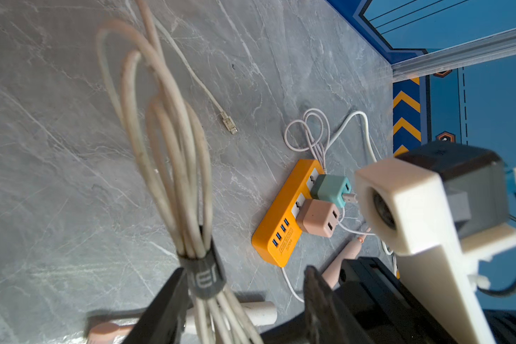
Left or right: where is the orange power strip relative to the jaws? The lateral correction needed for the orange power strip is to the right.
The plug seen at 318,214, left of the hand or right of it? The plug seen at 318,214 lies to the gripper's right.
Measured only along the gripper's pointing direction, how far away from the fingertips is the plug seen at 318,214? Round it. Ignoring sideways offset, the plug seen at 318,214 is ahead of the fingertips along the tool axis by 0.18 meters.
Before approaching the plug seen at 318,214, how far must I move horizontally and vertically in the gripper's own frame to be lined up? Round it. Aligning the claw with the plug seen at 318,214 in the end effector's frame takes 0.10 meters to the right and 0.13 meters down.
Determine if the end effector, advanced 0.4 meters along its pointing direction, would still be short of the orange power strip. No
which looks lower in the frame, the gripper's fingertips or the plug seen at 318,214 The gripper's fingertips are lower in the frame.
